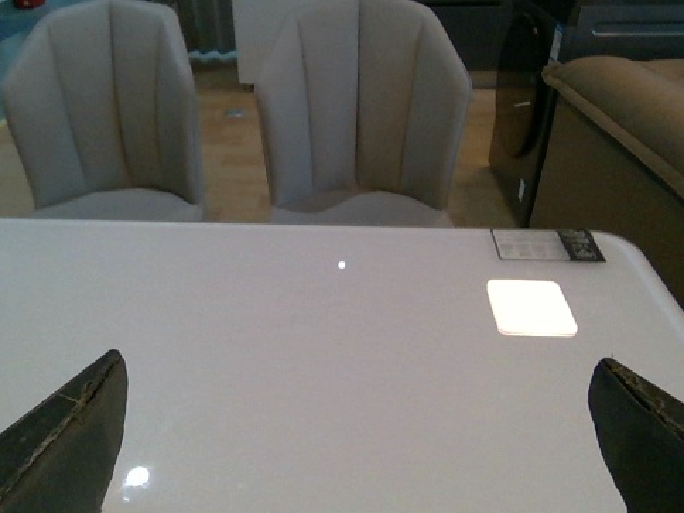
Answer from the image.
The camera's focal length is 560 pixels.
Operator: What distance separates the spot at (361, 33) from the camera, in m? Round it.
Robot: About 1.19 metres from the camera.
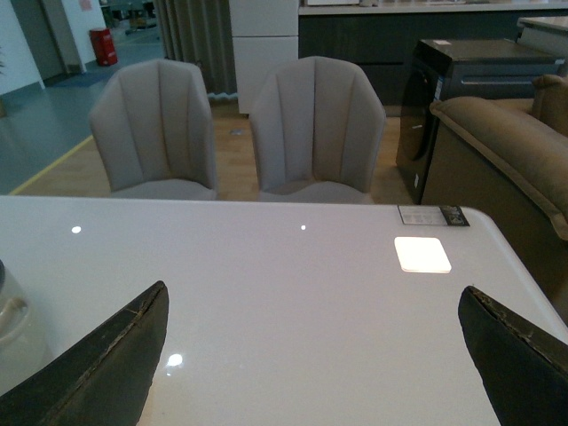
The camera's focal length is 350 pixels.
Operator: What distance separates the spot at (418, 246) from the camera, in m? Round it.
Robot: About 0.69 metres from the camera.
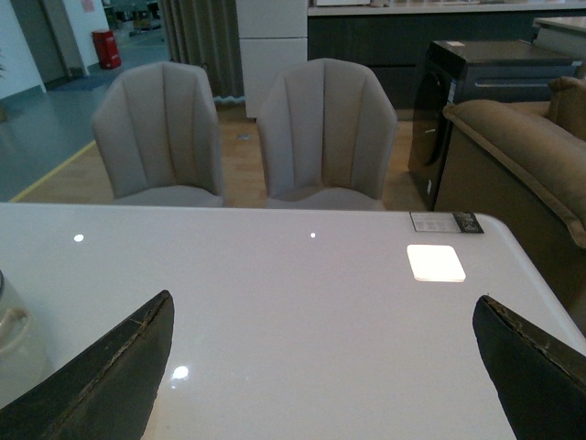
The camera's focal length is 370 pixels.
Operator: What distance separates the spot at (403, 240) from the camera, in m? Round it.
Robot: About 0.72 metres from the camera.
